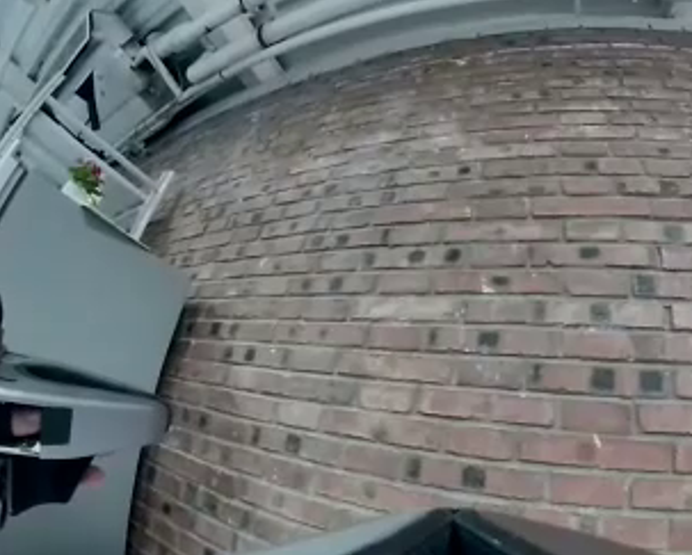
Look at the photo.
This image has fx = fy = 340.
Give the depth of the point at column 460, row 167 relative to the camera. 31.1 inches.
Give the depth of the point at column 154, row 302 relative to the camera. 35.2 inches.
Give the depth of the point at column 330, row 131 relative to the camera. 45.3 inches.
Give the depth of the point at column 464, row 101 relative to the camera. 36.2 inches.
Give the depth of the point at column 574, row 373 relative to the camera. 17.6 inches.
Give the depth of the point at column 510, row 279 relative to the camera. 23.1 inches.
